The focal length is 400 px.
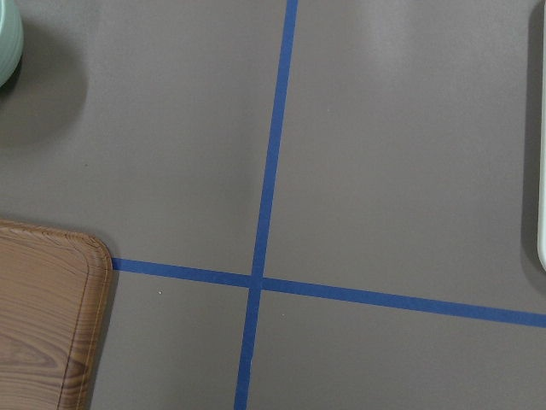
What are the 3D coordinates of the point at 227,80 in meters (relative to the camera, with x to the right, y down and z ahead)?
(-0.041, -0.112, 0.353)

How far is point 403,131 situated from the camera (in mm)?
334

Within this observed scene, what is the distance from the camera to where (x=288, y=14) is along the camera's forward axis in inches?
14.07

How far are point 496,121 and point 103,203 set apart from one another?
1.114ft

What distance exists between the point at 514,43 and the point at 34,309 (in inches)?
18.03

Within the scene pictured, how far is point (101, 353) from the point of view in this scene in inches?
12.88

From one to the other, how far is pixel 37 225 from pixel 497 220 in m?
0.386

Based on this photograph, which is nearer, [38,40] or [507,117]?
[507,117]

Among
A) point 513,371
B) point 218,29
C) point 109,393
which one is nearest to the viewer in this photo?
point 513,371

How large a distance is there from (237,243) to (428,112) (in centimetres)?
19.5

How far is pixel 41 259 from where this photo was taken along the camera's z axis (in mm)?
328

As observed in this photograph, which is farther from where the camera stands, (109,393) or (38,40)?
(38,40)

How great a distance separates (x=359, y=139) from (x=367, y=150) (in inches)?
0.46

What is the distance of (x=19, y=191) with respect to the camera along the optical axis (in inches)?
13.88

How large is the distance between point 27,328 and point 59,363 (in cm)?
3.9

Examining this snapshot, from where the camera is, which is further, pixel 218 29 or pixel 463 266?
pixel 218 29

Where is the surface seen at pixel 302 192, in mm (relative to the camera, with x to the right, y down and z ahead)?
(24, -12, 333)

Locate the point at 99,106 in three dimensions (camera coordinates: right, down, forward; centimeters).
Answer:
(-15.7, -9.1, 35.9)

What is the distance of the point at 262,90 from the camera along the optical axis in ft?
1.145

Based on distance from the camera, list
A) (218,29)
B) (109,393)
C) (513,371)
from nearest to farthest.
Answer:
(513,371), (109,393), (218,29)

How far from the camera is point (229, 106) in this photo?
13.75 inches

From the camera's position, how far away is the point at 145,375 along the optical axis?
322mm

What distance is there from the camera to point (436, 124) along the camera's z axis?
332 millimetres
